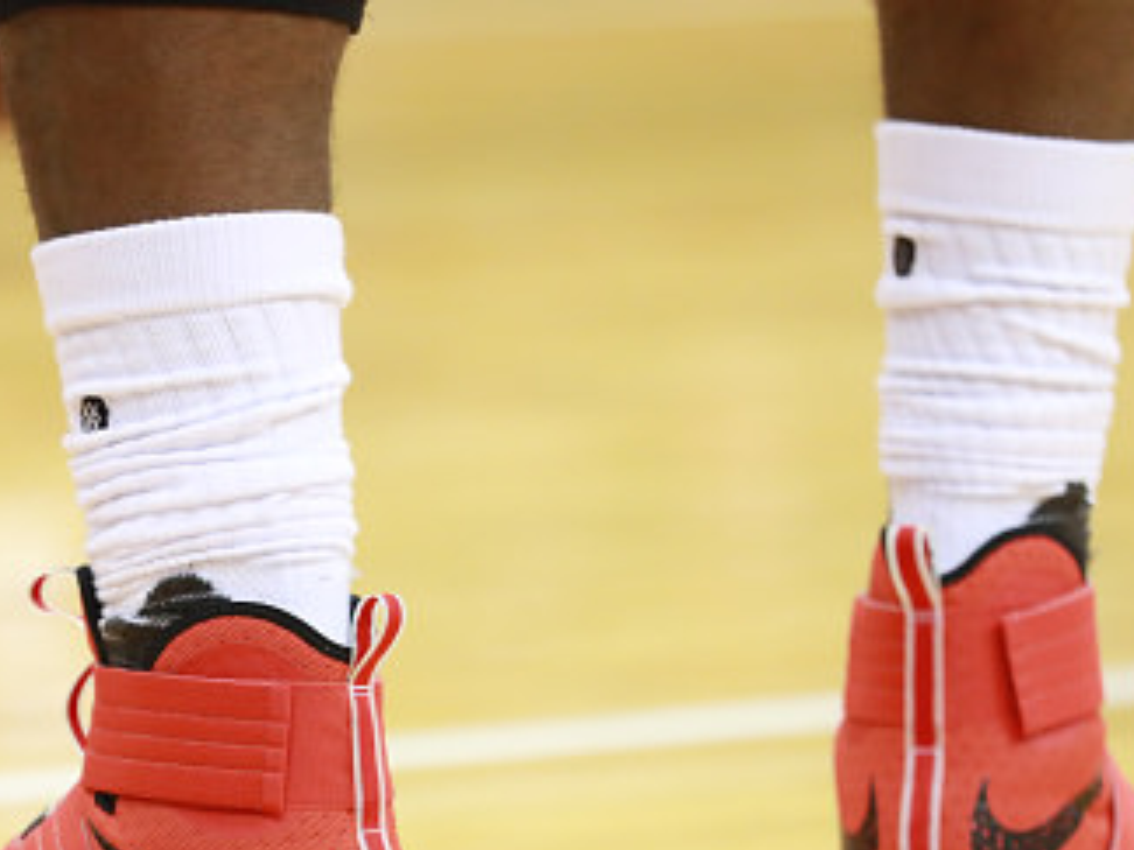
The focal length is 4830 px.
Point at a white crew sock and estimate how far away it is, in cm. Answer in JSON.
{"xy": [999, 320], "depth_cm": 204.1}
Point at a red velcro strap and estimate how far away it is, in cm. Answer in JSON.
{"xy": [218, 743], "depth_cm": 190.1}
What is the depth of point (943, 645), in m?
2.04
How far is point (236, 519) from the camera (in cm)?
188.8
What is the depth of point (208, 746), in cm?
190.3
